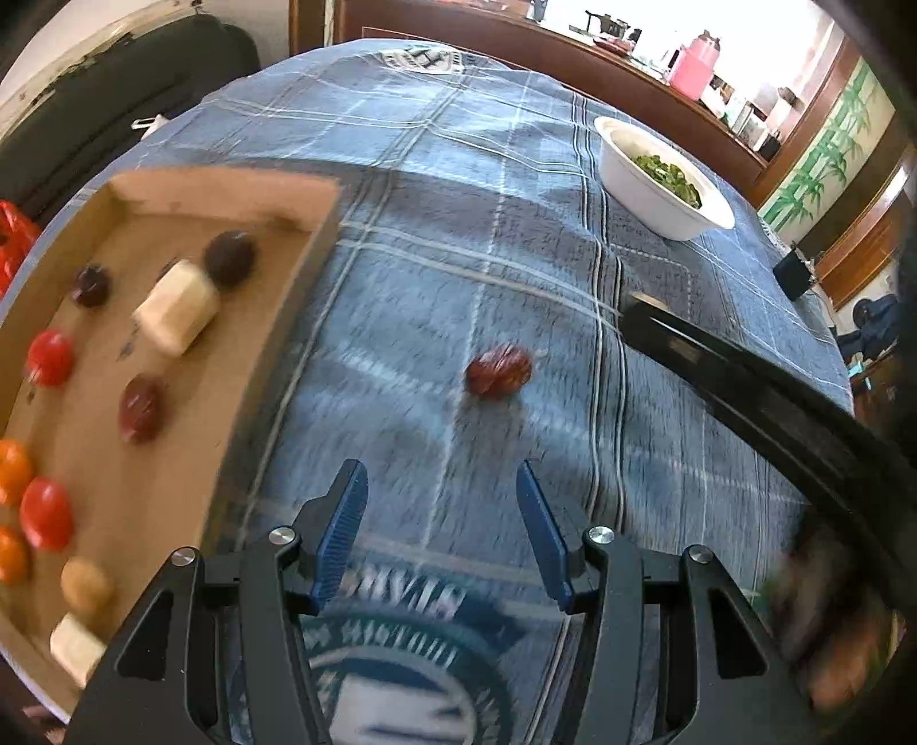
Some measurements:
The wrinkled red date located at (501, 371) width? 0.021 metres
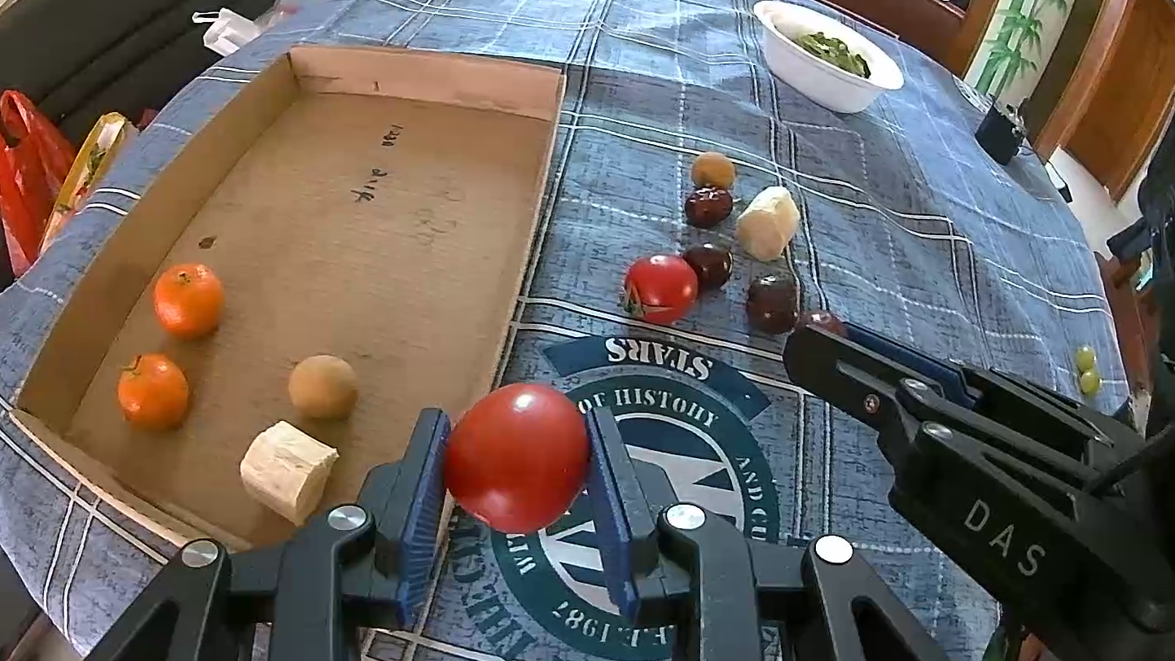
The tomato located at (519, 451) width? 0.031 metres
